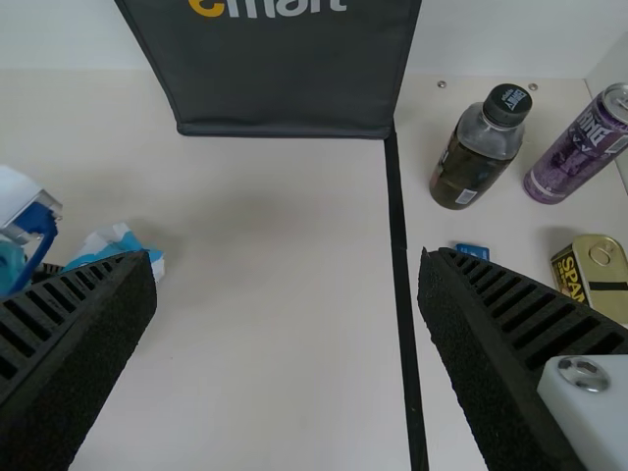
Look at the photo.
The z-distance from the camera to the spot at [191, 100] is 48.9 centimetres.
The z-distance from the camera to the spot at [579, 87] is 59.8 centimetres.
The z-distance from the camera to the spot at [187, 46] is 41.3 centimetres.
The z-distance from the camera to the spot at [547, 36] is 54.3 centimetres.
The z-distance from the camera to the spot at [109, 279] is 9.2 centimetres.
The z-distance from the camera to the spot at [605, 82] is 56.4 centimetres.
